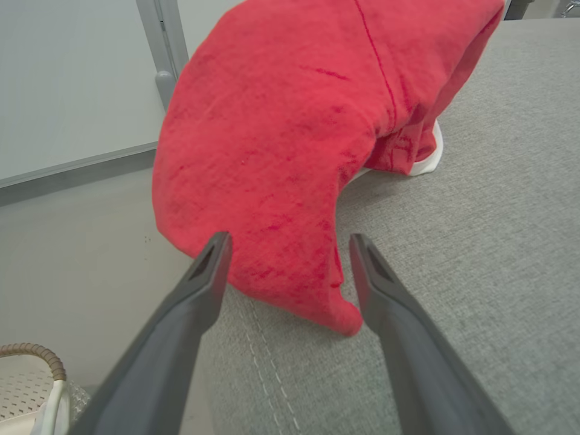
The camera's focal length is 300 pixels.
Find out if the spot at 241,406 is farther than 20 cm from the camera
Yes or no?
No

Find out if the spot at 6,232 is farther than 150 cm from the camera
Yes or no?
No

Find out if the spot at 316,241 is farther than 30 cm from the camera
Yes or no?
No

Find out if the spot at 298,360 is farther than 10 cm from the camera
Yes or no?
Yes

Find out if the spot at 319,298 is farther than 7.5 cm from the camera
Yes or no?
Yes

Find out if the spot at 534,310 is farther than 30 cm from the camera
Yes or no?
No

